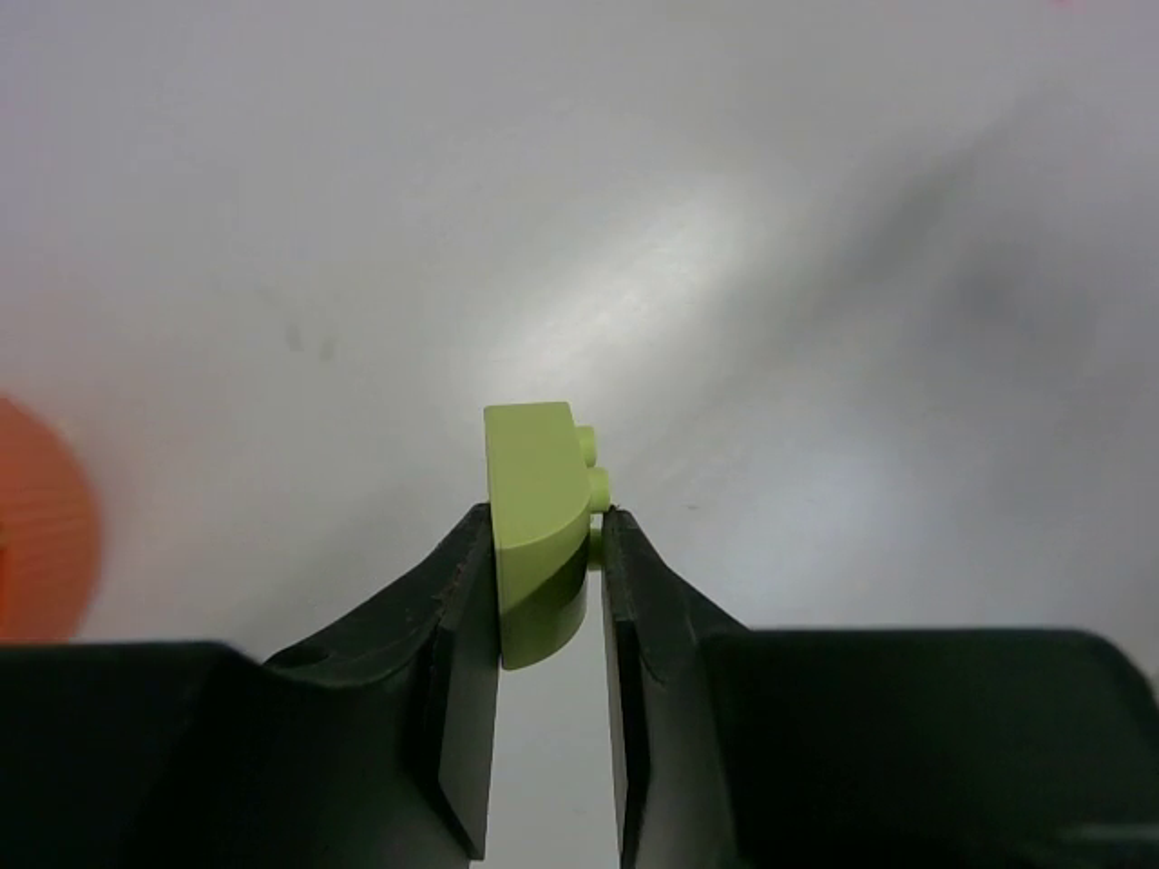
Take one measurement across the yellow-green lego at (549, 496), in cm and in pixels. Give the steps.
Actual span ≈ 5.3 cm
Opposite edges: (542, 404), (561, 646)
Apparent span = √((561 − 542)² + (646 − 404)²) = 243 px
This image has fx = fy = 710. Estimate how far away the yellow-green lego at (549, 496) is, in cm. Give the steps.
Depth = focal length × actual span / apparent span = 710 × 5.3 / 243 = 15.5 cm
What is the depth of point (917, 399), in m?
0.41
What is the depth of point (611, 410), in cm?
36.6
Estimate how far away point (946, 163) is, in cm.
41.9
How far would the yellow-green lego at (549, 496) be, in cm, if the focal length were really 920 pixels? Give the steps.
Depth = focal length × actual span / apparent span = 920 × 5.3 / 243 = 20.1 cm
